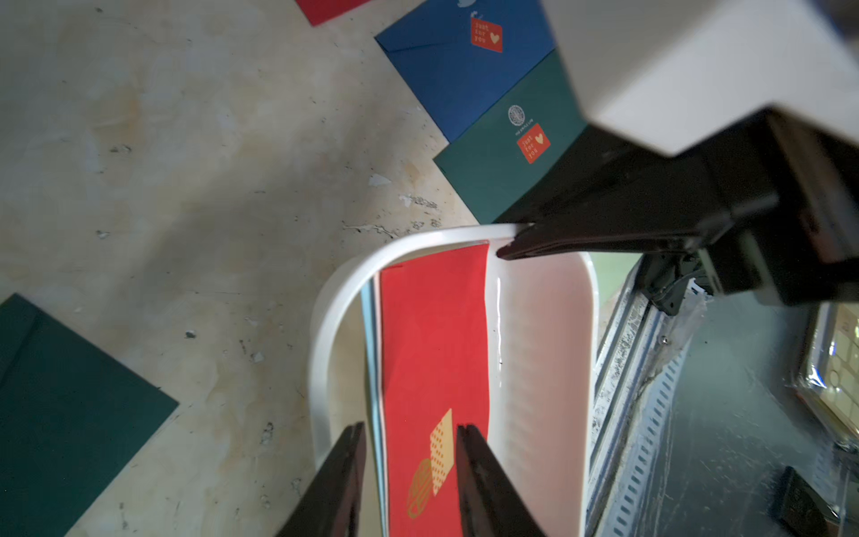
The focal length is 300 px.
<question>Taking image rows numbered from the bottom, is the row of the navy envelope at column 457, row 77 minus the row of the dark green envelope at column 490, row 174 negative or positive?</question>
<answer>positive</answer>
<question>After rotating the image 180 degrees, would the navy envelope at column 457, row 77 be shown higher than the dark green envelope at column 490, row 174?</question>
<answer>no</answer>
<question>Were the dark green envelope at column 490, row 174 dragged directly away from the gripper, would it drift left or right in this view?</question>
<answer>right</answer>
